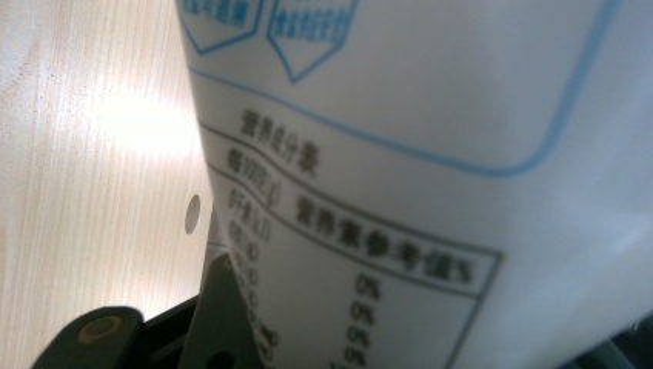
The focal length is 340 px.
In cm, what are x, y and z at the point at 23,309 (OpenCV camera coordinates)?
(-14.4, 6.0, 15.8)

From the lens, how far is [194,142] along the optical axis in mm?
352

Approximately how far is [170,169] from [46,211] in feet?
0.454

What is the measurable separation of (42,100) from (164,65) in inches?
4.97

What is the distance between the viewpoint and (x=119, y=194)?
22.5 centimetres

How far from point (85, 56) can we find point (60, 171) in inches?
2.47

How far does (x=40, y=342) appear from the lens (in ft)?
0.564

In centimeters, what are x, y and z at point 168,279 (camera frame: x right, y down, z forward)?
(-15.6, 9.4, 33.0)

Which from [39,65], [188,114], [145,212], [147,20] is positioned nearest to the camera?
[39,65]

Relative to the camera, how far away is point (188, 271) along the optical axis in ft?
1.271

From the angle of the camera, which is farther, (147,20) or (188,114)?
(188,114)

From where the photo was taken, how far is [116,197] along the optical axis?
8.76 inches

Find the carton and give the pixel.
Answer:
(431, 154)

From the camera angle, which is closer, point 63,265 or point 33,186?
point 33,186

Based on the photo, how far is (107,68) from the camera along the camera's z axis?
0.641ft

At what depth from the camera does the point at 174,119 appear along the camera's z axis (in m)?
0.297

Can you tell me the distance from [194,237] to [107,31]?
253mm

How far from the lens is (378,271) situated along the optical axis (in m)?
0.052
